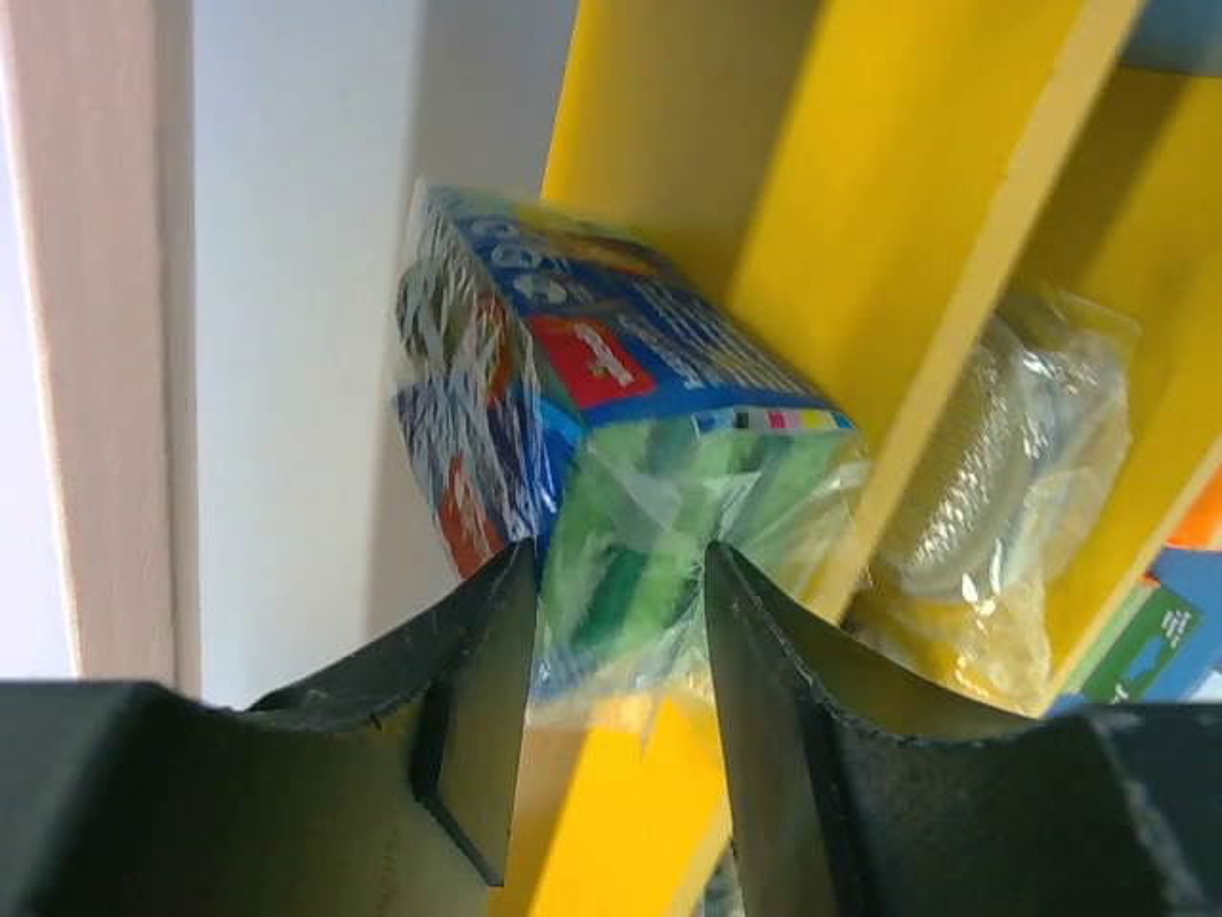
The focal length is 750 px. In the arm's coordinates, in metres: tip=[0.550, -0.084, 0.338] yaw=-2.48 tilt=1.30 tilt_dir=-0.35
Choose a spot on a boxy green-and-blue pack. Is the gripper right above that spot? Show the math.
Boxy green-and-blue pack: pixel (631, 383)
Where the gripper would land: (619, 560)
Error right in the picture ≈ 0.010 m
Error up in the picture ≈ 0.034 m
Picture right, in the arm's axes = (cos(yaw), sin(yaw)) = (cos(-2.48), sin(-2.48)) = (-0.789, -0.614)
Picture up, in the arm's axes = (-sin(yaw), cos(yaw)) = (0.614, -0.789)
Move = error right × picture right + error up × picture up = 0.010 × (-0.789, -0.614) + 0.034 × (0.614, -0.789) = (0.013, -0.033) m
Goal = tip + move = (0.550, -0.084) + (0.013, -0.033) = (0.563, -0.117) m
Distance to move = √(0.013² + (-0.033)²) = 0.035 m
Lined up (within 0.02 m)? 0.035 ≥ 0.02, so no
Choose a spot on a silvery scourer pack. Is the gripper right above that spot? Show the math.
Silvery scourer pack: pixel (995, 459)
Where the gripper would land: (619, 560)
Error right in the picture ≈ -0.005 m (measured parallel to the ground, though from here the point appears right of the landing spot)
Error up in the picture ≈ 0.026 m
Picture right, in the arm's axes = (cos(yaw), sin(yaw)) = (cos(-2.48), sin(-2.48)) = (-0.789, -0.614)
Picture up, in the arm's axes = (-sin(yaw), cos(yaw)) = (0.614, -0.789)
Move = error right × picture right + error up × picture up = -0.005 × (-0.789, -0.614) + 0.026 × (0.614, -0.789) = (0.020, -0.017) m
Goal = tip + move = (0.550, -0.084) + (0.020, -0.017) = (0.570, -0.101) m
Distance to move = √(0.020² + (-0.017)²) = 0.026 m
Lined up (within 0.02 m)? 0.026 ≥ 0.02, so no
